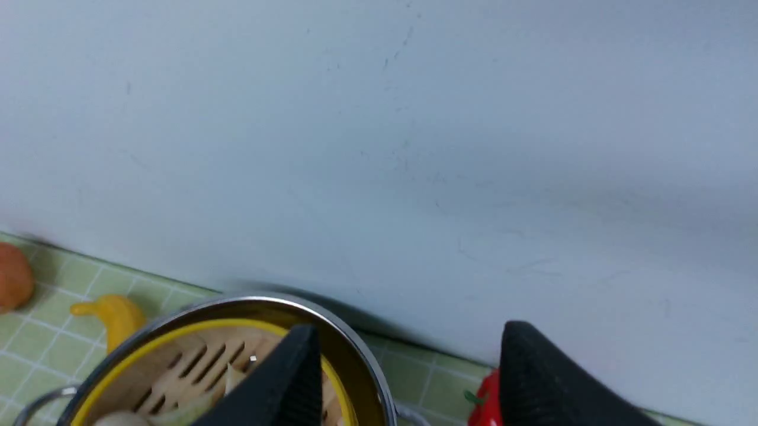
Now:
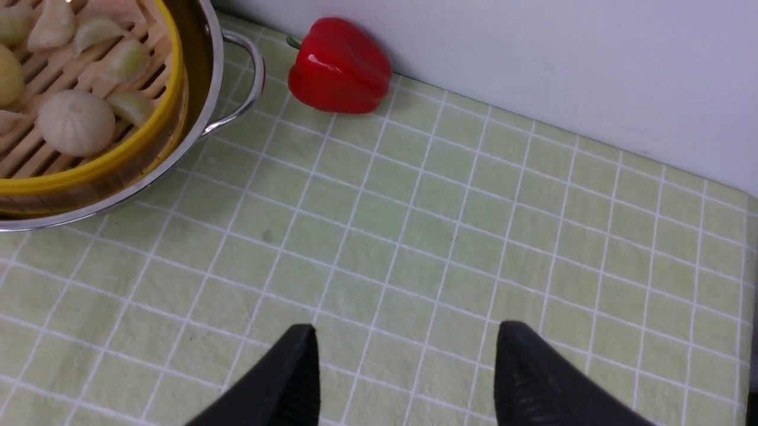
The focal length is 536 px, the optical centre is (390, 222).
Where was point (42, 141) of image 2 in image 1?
out of view
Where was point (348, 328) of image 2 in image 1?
out of view
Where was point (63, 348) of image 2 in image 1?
out of view
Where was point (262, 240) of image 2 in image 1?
out of view
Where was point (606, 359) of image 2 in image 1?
out of view
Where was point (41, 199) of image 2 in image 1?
out of view
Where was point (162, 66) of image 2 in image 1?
out of view
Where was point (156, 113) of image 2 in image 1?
out of view
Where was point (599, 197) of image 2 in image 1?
out of view
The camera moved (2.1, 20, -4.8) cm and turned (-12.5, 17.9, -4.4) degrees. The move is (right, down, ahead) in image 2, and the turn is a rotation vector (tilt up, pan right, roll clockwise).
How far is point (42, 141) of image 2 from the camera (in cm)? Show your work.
Match in image 1: out of view, so can't triangulate
Depth by eye ≈ 41.1 cm
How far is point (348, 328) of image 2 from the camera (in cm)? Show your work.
Match in image 1: out of view, so can't triangulate
Depth by eye ≈ 45.4 cm
